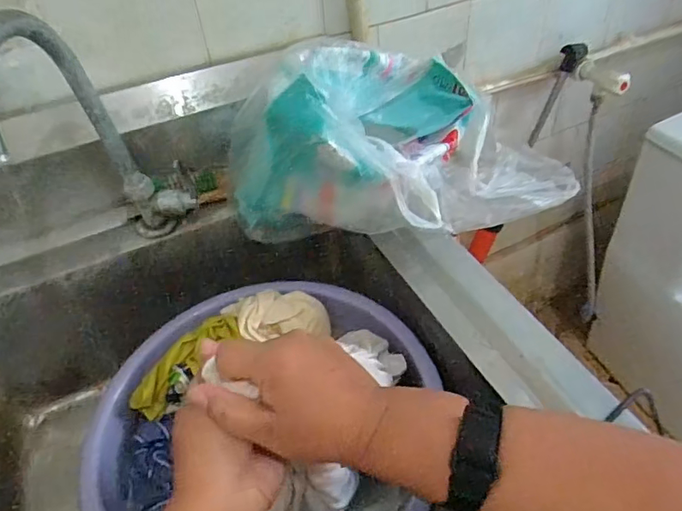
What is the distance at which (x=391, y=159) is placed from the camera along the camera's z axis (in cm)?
49.0

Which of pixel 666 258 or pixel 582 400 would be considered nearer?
pixel 582 400

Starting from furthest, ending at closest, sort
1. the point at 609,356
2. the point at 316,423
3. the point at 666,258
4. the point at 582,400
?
the point at 609,356 → the point at 666,258 → the point at 582,400 → the point at 316,423

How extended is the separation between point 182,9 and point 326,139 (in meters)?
0.252

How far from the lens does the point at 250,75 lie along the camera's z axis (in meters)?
0.618

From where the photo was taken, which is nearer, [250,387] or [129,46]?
[250,387]

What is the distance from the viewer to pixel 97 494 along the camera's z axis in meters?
0.451

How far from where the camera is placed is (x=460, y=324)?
0.469 meters

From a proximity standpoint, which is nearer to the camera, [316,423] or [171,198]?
[316,423]

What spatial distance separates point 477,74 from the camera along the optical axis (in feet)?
2.500

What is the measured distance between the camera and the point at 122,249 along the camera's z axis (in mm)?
576

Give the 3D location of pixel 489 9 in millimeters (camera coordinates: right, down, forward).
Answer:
(208, -344, 719)

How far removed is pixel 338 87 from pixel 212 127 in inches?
7.09

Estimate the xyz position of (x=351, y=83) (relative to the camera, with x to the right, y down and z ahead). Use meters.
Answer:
(0.011, -0.174, 0.521)

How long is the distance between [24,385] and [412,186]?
1.495 ft

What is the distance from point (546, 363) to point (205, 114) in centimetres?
44.4

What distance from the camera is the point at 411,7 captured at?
2.200ft

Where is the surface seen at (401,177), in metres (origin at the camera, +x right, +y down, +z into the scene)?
(0.057, -0.075, 0.491)

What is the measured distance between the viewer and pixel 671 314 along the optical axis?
0.900 meters

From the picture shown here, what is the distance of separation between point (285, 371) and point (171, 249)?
0.315 meters

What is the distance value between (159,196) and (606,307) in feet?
3.062

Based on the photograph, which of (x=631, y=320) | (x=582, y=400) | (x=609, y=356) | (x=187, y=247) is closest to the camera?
(x=582, y=400)

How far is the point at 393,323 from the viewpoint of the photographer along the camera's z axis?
550 millimetres
